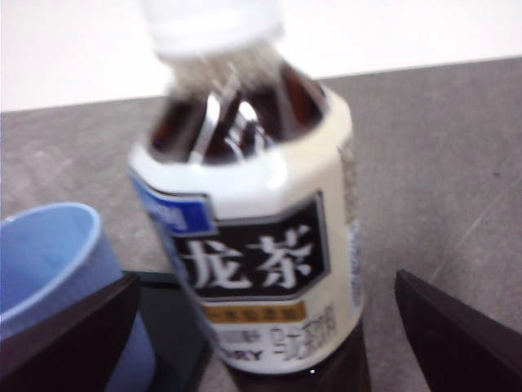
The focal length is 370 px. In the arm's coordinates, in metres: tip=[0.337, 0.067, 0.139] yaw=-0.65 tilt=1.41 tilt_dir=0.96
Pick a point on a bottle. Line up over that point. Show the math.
Bottle: pixel (243, 171)
Going straight down, the gripper lands at: (270, 283)
Offset right in the image ~ 0.004 m
Offset up in the image ~ -0.011 m, after correcting for the viewing angle (in raw pixels, the point is above the landing spot)
Image right, in the arm's axes = (cos(yaw), sin(yaw)) = (cos(-0.65), sin(-0.65)) = (0.796, -0.605)
Image up, in the arm's axes = (-sin(yaw), cos(yaw)) = (0.605, 0.796)
Move = offset right * image right + offset up * image up = 0.004 * (0.796, -0.605) + (-0.011) * (0.605, 0.796) = (-0.003, -0.011) m
New position = tip + move = (0.337, 0.067) + (-0.003, -0.011) = (0.334, 0.056) m
Length of the move = sqrt((-0.003)**2 + (-0.011)**2) = 0.011 m
Lined up already (within 0.02 m)? 0.011 < 0.02, so yes
